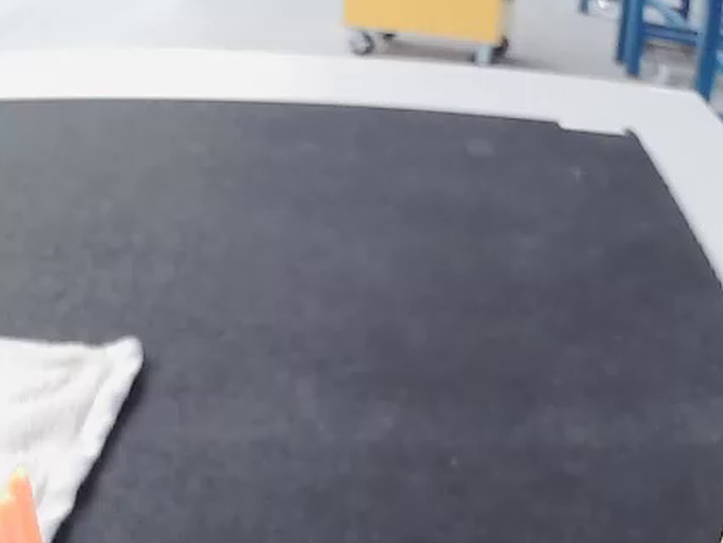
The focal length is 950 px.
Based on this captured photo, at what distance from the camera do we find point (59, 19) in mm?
4275

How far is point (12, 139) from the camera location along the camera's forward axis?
79.2cm

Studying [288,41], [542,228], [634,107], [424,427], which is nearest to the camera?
[424,427]

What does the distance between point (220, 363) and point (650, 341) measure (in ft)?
0.80

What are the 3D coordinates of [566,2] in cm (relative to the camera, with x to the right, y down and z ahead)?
(123.8, -166.6, 543.3)

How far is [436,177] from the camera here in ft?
2.40

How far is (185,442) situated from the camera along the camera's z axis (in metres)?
0.43

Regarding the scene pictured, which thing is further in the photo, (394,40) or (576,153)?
(394,40)

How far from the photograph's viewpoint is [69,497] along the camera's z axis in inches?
15.06

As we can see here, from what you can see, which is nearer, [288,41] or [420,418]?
[420,418]

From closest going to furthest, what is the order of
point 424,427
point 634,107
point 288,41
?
1. point 424,427
2. point 634,107
3. point 288,41

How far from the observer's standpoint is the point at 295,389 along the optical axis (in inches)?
18.50

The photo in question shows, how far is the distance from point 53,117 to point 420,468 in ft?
1.92

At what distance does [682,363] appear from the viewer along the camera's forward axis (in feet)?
1.67

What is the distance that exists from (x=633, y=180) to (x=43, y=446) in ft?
1.75

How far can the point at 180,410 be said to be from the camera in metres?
0.45

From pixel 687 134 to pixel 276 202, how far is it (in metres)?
0.47

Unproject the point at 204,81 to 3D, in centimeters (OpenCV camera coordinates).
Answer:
(-16.4, -20.2, 96.2)

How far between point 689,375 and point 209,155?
1.413 feet

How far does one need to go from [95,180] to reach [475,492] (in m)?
0.43

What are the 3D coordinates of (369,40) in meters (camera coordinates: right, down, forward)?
(0.031, -1.002, 3.964)

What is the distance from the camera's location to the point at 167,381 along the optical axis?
472mm
